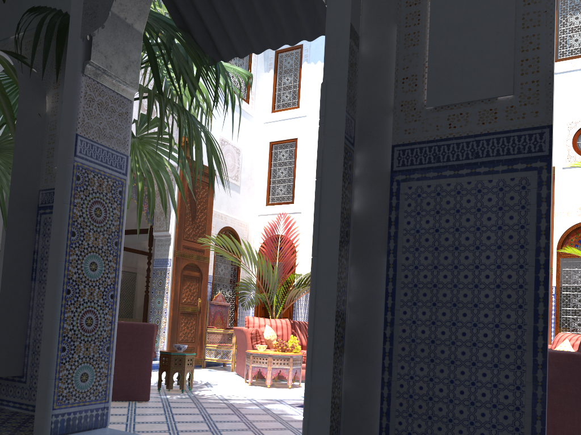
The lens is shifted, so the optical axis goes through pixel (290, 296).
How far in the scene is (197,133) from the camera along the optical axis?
2.62m

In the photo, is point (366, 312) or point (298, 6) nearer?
point (366, 312)

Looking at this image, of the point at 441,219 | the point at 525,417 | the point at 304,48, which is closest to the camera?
the point at 525,417

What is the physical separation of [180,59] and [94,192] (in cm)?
107

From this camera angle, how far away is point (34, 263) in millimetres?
2474

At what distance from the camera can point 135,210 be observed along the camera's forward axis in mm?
9011

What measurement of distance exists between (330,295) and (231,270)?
5.83m

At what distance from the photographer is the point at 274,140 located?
7.38m

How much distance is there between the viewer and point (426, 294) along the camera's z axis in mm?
1550

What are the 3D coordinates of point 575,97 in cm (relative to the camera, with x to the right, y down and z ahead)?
(318, -222, 555)

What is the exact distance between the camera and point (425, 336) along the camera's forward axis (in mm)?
1542

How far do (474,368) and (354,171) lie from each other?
76 cm

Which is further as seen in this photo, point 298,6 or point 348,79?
point 298,6

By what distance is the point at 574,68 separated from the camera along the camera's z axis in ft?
18.3

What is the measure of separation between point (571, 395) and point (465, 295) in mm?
763

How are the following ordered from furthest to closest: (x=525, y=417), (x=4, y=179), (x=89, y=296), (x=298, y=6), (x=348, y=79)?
1. (x=4, y=179)
2. (x=298, y=6)
3. (x=89, y=296)
4. (x=348, y=79)
5. (x=525, y=417)

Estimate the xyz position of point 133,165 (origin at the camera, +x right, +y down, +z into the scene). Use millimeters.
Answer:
(-1258, -1042, 3970)

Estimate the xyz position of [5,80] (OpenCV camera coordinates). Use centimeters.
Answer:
(-210, -159, 366)

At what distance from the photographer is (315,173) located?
7.02 m

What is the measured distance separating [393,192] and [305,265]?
17.5 ft

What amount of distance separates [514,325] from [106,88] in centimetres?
186

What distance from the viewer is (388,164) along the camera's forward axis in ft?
5.44

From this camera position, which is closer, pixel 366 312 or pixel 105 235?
pixel 366 312
